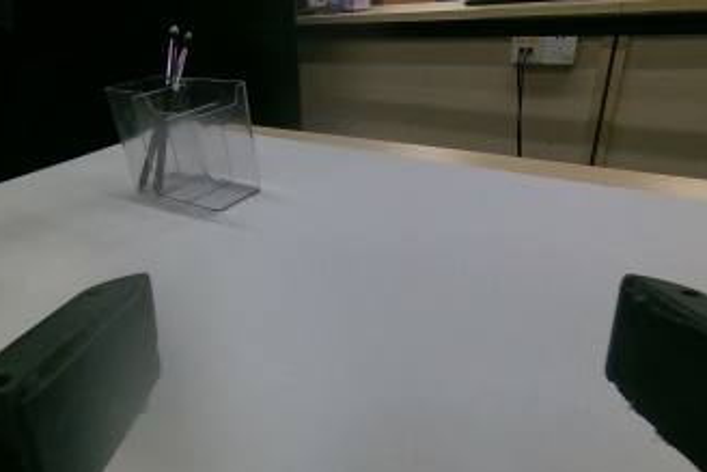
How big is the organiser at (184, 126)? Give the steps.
True span ≈ 11.7 cm
Edge pixels: (175, 87), (194, 206)
Span in pixels = √((194 − 175)² + (206 − 87)²) = 121 px
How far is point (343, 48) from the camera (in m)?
1.629
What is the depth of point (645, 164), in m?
1.335
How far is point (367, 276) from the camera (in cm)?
30.6
